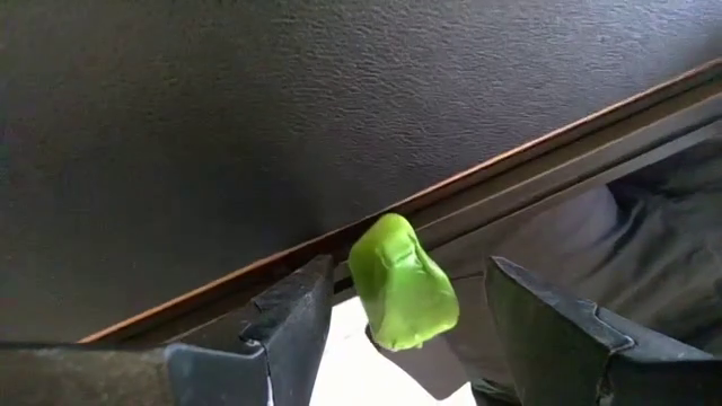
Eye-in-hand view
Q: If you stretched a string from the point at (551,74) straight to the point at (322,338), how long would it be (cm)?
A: Around 8.6 centimeters, point to point.
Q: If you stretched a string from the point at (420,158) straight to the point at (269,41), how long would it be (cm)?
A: Around 4.7 centimeters, point to point.
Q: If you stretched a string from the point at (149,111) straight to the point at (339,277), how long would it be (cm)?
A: Around 6.8 centimeters, point to point.
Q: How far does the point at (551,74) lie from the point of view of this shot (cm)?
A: Around 9.0 centimeters.
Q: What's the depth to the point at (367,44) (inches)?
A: Depth: 2.8 inches.
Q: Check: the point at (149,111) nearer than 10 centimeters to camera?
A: Yes
